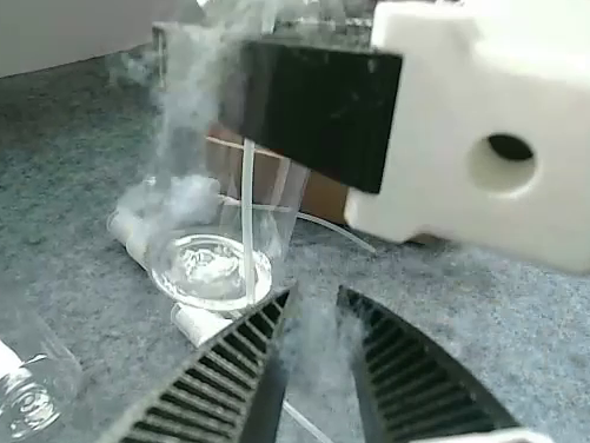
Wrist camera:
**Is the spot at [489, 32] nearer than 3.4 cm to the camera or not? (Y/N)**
N.

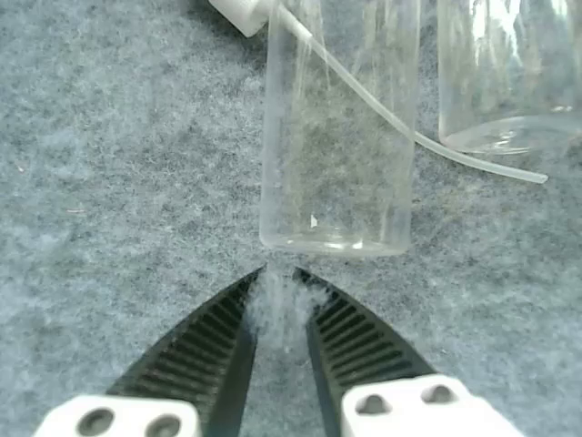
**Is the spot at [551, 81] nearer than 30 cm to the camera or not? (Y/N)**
Y.

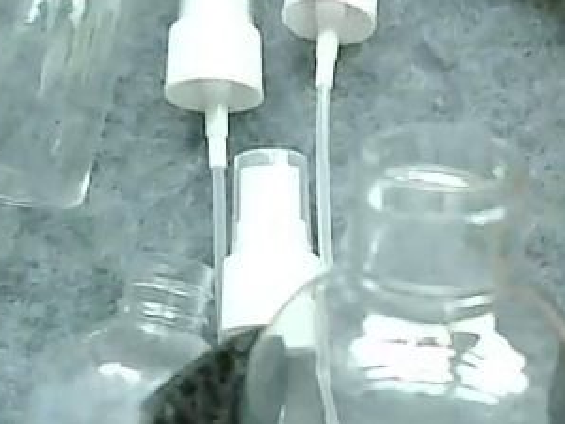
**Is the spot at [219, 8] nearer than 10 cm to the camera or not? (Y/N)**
N.

